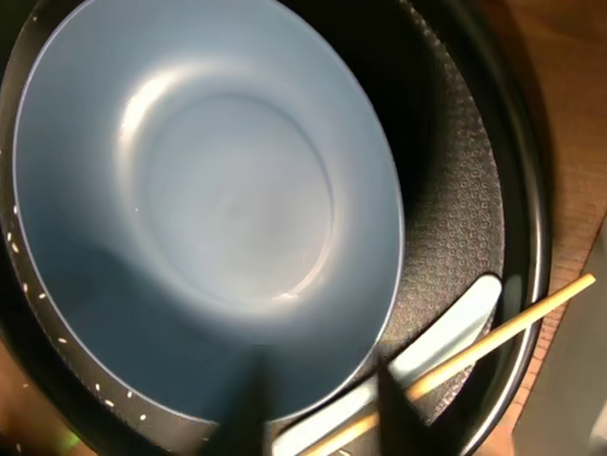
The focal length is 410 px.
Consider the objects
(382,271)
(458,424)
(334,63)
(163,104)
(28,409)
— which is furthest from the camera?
(28,409)

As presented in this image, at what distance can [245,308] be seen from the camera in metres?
0.239

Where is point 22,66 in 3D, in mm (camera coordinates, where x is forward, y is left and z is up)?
(259, 171, 98)

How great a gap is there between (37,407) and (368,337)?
32.6 cm

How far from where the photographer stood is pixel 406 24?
173mm

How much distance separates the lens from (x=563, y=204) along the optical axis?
169mm

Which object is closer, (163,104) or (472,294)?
(472,294)

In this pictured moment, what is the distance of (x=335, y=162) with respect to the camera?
0.194m

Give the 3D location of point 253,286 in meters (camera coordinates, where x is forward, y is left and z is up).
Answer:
(0.233, 0.028, -0.033)

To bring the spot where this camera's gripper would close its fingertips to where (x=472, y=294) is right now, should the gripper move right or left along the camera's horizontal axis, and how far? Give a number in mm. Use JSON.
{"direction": "right", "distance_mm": 73}

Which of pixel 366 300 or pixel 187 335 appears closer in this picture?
pixel 366 300

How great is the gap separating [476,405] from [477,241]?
0.078 metres

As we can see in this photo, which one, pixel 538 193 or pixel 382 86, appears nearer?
pixel 538 193

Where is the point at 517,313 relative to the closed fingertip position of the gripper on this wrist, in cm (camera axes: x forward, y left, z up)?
(7.6, -8.7, -0.2)

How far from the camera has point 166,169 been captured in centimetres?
23.8

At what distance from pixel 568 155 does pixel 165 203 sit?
208 millimetres

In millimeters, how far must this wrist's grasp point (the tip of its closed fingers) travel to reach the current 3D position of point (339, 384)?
80

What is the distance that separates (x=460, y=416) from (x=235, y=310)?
0.132 meters

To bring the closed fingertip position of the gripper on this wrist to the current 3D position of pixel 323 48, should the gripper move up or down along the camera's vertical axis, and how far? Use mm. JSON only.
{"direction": "up", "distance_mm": 96}

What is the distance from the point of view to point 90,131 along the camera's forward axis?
224mm

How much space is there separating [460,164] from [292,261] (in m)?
0.098

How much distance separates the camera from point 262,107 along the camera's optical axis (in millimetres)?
206

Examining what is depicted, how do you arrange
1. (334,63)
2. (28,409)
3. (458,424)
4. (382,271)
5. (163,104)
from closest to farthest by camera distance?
(334,63)
(382,271)
(458,424)
(163,104)
(28,409)

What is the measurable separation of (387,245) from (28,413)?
360 mm

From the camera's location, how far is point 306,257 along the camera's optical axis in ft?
0.708

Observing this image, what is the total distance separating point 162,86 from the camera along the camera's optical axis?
216mm

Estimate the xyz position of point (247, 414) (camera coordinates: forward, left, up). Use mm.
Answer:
(73, 10, -33)
